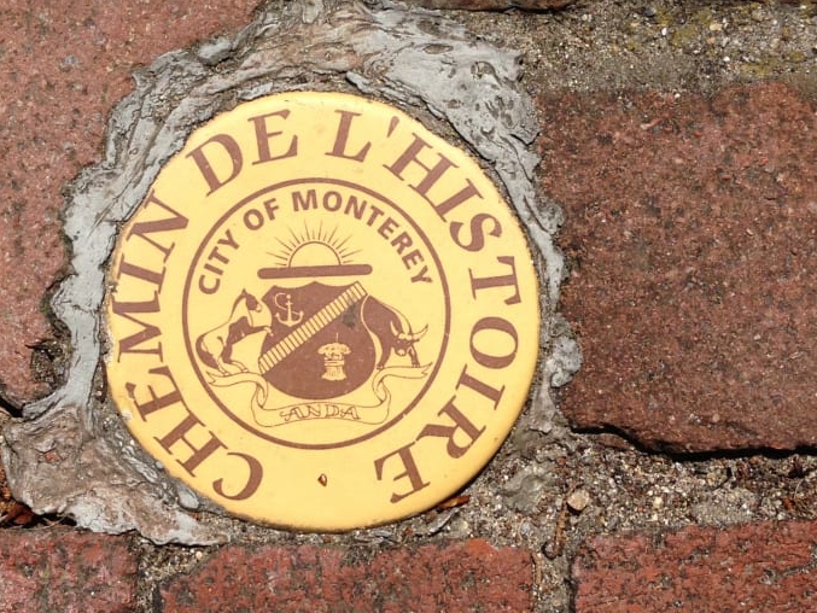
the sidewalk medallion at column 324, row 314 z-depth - 35.5cm
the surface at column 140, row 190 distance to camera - 36.0cm
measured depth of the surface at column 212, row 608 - 35.5cm
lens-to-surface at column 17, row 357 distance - 36.0cm
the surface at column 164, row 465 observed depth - 35.8cm
